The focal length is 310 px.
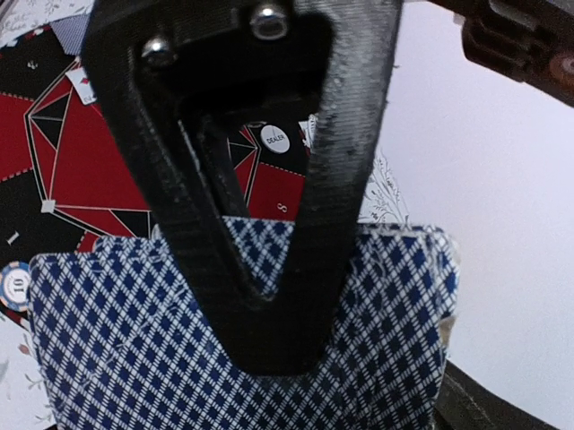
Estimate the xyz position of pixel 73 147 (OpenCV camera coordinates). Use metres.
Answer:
(-0.218, -0.067, 0.251)

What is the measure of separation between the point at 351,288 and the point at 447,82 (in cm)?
58.8

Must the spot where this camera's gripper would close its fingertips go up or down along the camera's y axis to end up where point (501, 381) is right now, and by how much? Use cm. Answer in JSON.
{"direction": "down", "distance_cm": 24.3}

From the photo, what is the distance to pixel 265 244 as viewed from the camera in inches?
2.50

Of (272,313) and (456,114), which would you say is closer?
(272,313)

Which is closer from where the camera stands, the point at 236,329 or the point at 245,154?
the point at 236,329

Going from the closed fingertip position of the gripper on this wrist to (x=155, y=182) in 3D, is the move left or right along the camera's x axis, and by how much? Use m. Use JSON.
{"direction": "left", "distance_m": 0.025}

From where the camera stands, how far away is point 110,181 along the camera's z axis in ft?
0.868

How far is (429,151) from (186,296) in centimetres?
56.9

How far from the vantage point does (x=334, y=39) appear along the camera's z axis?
0.042m

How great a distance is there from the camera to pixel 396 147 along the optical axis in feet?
1.939

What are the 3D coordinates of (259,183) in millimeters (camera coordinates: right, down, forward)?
(-36, -37, 377)

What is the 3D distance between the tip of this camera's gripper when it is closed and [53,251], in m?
0.235

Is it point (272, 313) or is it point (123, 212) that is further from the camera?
point (123, 212)

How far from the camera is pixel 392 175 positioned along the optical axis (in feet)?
1.954

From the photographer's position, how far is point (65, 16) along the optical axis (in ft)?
0.960

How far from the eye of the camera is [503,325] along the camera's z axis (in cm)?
40.5

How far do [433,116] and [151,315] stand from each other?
595 millimetres

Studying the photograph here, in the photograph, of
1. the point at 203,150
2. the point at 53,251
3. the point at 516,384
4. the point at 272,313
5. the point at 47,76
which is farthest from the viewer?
the point at 516,384

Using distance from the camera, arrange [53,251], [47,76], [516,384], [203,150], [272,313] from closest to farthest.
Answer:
[272,313] → [203,150] → [53,251] → [47,76] → [516,384]

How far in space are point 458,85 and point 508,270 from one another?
0.343m

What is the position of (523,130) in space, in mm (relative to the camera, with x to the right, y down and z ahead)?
(388, -137, 389)

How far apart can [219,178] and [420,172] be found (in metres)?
0.551

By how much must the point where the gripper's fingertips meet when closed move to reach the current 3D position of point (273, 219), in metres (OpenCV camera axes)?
(-0.020, -0.045, 0.271)

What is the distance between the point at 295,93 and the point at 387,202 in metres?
0.497

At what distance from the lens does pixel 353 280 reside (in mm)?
59

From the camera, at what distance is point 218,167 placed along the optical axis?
7.9 cm
